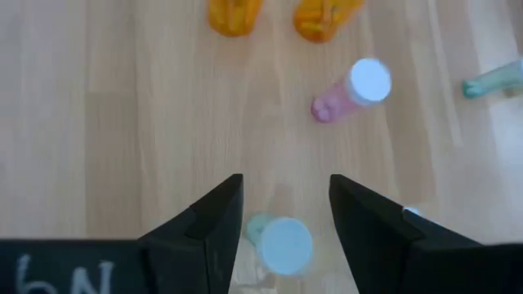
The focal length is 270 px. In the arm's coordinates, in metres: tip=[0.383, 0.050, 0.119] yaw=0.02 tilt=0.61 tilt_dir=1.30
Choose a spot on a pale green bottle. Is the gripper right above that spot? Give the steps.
Pale green bottle: at (278, 243)
Spot straight below the gripper: (253, 196)
Gap right in the image ≈ 0.001 m
Gap up in the image ≈ -0.023 m
Image right, in the arm's axes = (cos(yaw), sin(yaw)) = (cos(0.02), sin(0.02)) = (1.000, 0.020)
Image up, in the arm's axes = (-sin(yaw), cos(yaw)) = (-0.020, 1.000)
Move = gap right · image right + gap up · image up = 0.001 · (1.000, 0.020) + (-0.023) · (-0.020, 1.000) = (0.001, -0.023) m
Goal = tip + move = (0.383, 0.050) + (0.001, -0.023) = (0.384, 0.027) m
Distance to move = √(0.001² + (-0.023)²) = 0.023 m
Lined up (within 0.02 m)? 0.023 ≥ 0.02, so no
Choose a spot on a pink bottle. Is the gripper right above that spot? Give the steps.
Pink bottle: at (351, 92)
Spot straight below the gripper: (253, 196)
Gap right in the image ≈ 0.048 m
Gap up in the image ≈ 0.058 m
Image right, in the arm's axes = (cos(yaw), sin(yaw)) = (cos(0.02), sin(0.02)) = (1.000, 0.020)
Image up, in the arm's axes = (-sin(yaw), cos(yaw)) = (-0.020, 1.000)
Move = gap right · image right + gap up · image up = 0.048 · (1.000, 0.020) + 0.058 · (-0.020, 1.000) = (0.047, 0.059) m
Goal = tip + move = (0.383, 0.050) + (0.047, 0.059) = (0.430, 0.109) m
Distance to move = √(0.047² + 0.059²) = 0.075 m
Lined up (within 0.02 m)? 0.075 ≥ 0.02, so no
